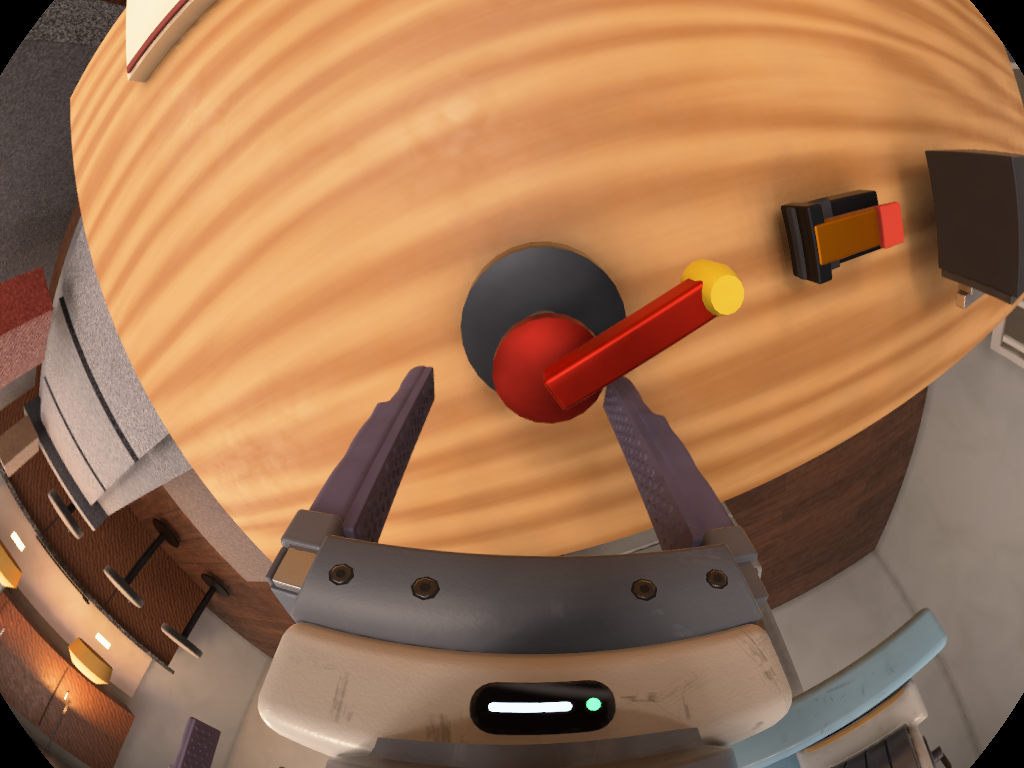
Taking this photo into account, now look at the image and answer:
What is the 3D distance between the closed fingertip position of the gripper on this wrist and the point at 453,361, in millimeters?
88

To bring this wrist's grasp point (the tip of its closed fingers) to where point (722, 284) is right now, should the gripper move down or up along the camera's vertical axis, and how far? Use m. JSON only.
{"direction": "up", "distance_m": 0.035}

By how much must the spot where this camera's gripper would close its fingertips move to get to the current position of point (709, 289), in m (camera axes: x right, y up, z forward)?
(0.062, 0.033, -0.063)

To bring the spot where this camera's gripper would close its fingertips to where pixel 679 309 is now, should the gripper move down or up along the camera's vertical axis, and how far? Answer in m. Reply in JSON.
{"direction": "up", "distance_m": 0.027}

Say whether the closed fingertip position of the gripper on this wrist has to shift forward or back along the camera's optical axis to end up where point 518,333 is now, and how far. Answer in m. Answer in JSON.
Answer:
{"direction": "back", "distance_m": 0.028}

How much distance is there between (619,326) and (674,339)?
2.0 cm

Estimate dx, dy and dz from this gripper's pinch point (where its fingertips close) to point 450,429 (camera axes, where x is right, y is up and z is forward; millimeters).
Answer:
(-50, -33, 98)

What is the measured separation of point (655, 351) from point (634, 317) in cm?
1.4

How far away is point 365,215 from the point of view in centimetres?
20.2

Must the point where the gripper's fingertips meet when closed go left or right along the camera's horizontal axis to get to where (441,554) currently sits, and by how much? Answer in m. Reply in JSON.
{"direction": "left", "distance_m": 0.017}

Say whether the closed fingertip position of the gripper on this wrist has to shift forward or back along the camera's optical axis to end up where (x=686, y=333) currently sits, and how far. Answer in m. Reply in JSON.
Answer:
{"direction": "back", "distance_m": 0.053}

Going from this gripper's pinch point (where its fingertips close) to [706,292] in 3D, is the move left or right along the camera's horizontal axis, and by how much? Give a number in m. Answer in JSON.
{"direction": "right", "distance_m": 0.061}

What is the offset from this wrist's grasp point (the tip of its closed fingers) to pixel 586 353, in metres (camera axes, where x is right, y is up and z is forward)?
(0.022, 0.012, -0.046)

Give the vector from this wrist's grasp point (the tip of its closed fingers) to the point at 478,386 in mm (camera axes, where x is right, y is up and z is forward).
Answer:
(-27, 0, 82)

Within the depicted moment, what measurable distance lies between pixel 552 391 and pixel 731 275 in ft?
0.25

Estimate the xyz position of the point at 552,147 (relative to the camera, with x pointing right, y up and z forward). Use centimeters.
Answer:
(2.4, 14.0, 18.1)

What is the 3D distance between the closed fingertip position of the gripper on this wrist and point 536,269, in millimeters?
66

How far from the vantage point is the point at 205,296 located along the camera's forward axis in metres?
0.23

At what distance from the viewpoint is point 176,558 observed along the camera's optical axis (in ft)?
6.42

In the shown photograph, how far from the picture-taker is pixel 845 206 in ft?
0.48
